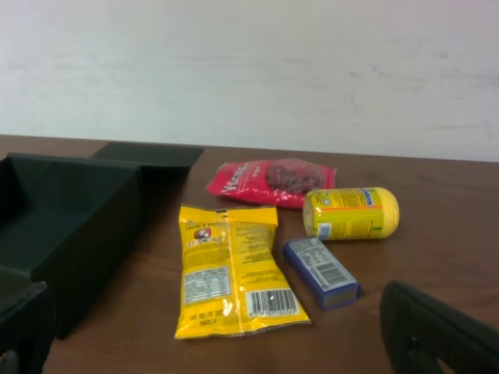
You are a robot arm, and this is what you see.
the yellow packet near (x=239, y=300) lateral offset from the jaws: right: 2.2 centimeters
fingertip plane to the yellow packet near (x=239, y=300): 14.6 centimeters
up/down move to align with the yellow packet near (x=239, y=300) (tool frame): down: 13.5 centimeters
